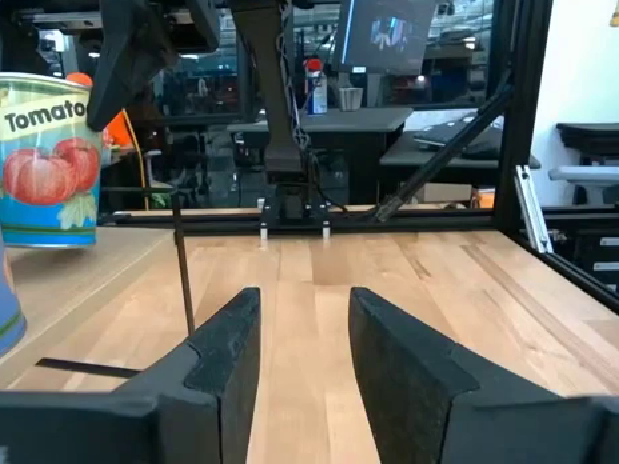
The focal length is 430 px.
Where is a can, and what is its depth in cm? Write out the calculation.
Pixel: (43, 146)
Endpoints: (38, 245), (45, 76)
Size in pixels = sqrt((45 - 38)**2 + (245 - 76)**2) = 169 px
True size ~ 9.7 cm
Distance = focal length * true size / size in pixels = 430 * 9.7 / 169 = 24.7 cm
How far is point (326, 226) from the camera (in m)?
0.75
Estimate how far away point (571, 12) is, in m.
2.51
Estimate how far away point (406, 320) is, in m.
0.09
